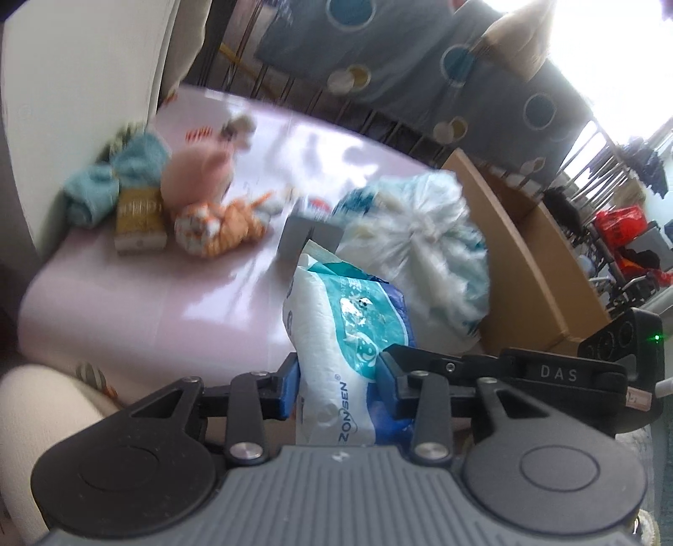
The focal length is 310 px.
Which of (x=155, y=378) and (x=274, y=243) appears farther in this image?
(x=274, y=243)

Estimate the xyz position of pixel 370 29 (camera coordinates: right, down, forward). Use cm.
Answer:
(13.5, -112.6, 105.2)

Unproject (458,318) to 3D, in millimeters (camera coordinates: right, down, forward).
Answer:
(126, 38, 318)

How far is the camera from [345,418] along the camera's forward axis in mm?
115

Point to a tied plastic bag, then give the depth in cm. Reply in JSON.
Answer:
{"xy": [421, 248], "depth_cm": 31.8}

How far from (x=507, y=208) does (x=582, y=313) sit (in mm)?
289

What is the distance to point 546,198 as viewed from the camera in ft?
4.275

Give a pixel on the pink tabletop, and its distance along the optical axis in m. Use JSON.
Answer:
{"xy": [139, 302], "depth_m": 0.249}

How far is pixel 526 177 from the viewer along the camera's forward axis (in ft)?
5.338

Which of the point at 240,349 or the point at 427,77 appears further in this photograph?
the point at 427,77

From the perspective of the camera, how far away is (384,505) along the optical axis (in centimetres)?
4.5

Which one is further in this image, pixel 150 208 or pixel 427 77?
pixel 427 77

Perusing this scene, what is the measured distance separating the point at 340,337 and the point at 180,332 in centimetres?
18.9

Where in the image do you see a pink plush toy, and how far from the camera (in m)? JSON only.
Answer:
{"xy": [202, 185], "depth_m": 0.275}

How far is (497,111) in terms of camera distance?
130.9 cm

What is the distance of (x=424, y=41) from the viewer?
107.6 cm

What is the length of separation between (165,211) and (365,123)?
4.832ft

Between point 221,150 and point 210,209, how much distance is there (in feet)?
0.193

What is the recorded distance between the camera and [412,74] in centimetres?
122.0

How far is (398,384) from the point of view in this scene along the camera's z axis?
10.1 centimetres

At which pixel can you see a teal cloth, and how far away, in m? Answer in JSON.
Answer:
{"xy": [114, 185], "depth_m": 0.262}
